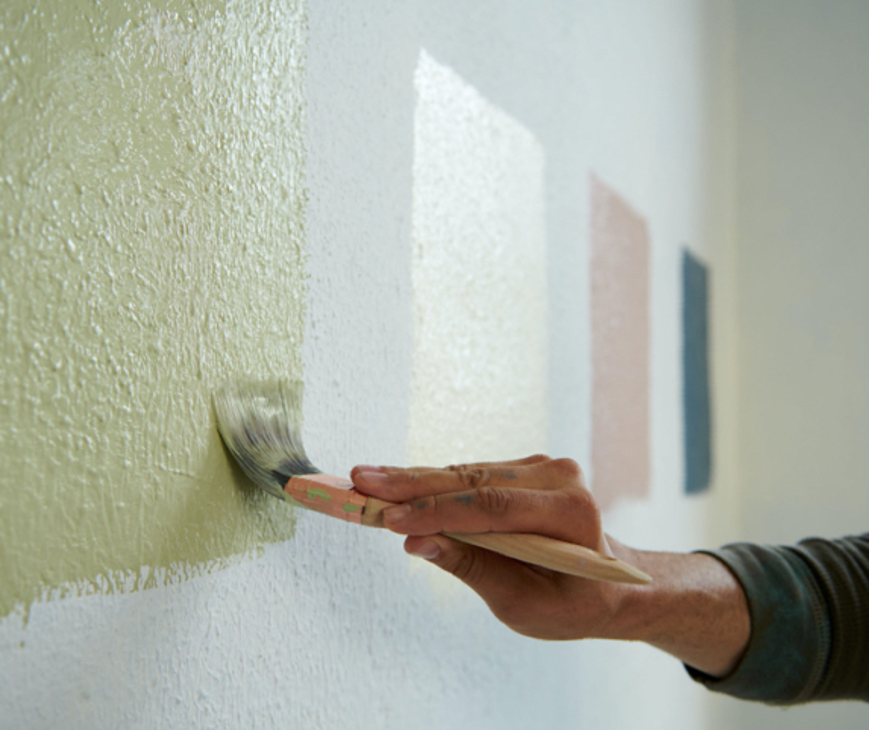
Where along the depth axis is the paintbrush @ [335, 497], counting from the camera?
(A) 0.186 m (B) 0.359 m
B
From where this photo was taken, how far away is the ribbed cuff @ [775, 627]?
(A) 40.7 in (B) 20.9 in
B
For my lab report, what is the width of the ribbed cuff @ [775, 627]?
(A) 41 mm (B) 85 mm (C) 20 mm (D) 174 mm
B
